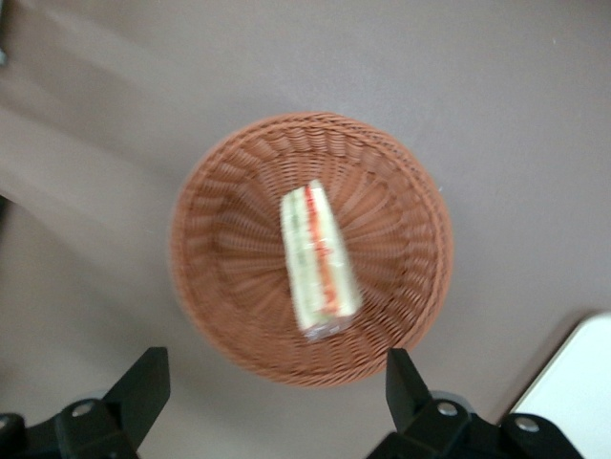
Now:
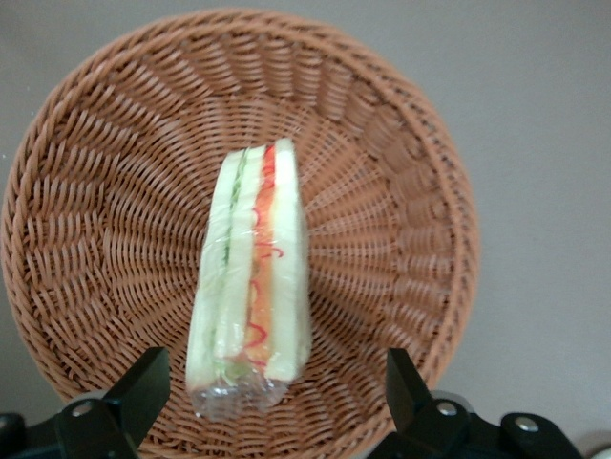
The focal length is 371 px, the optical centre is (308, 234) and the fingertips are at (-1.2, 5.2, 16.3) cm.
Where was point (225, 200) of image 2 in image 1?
[291, 228]
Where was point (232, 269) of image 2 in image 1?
[307, 267]
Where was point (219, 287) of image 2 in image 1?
[303, 278]
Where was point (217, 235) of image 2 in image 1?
[292, 250]
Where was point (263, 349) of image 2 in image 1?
[335, 303]
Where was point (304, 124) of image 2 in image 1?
[322, 164]
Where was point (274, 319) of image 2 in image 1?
[336, 287]
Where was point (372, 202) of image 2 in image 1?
[378, 200]
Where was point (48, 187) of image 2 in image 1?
[193, 226]
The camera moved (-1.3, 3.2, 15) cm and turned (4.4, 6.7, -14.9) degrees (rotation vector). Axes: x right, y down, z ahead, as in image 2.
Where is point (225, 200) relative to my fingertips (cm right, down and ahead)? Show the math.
Same point in image 1: (291, 228)
Lens distortion: small
Without the rotation = (291, 228) rotated by (-4.4, -6.7, 14.9) degrees = (246, 246)
Parallax in y = 246 − 200 = 46 px
Pixels from centre = 246 − 234 = 12 px
Depth = (focal length × move down − pixels from centre × move ahead) / parallax = (371 × 3.2 − 12 × 15) / 46 = (1187.2 − 180) / 46 = 1007.2 / 46 = 21.9 cm
Right of the camera = (x − centre x) × depth / focal length = (225 − 308) × 21.9 / 371 = -4.9 cm
Down from the camera = (y − centre y) × depth / focal length = (200 − 234) × 21.9 / 371 = -2.0 cm
Offset = (right, down, depth) − fingertips = (-4.9, -2.0, 21.9) − (-1.2, 5.2, 16.3) = (-3.7, -7.2, 5.6) cm
Would closing now pinch that exact spot? no
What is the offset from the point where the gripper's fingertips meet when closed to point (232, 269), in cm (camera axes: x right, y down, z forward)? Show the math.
Same point in image 1: (307, 267)
Lens distortion: small
Without the rotation = (307, 267) rotated by (-4.4, -6.7, 14.9) degrees = (251, 289)
Parallax in y = 289 − 269 = 20 px
Pixels from centre = 289 − 234 = 55 px
Depth = (focal length × move down − pixels from centre × move ahead) / parallax = (371 × 3.2 − 55 × 15) / 20 = (1187.2 − 825) / 20 = 362.2 / 20 = 18.1 cm
Right of the camera = (x − centre x) × depth / focal length = (232 − 308) × 18.1 / 371 = -3.7 cm
Down from the camera = (y − centre y) × depth / focal length = (269 − 234) × 18.1 / 371 = 1.7 cm
Offset = (right, down, depth) − fingertips = (-3.7, 1.7, 18.1) − (-1.2, 5.2, 16.3) = (-2.5, -3.5, 1.8) cm
Would closing now pinch that exact spot? no
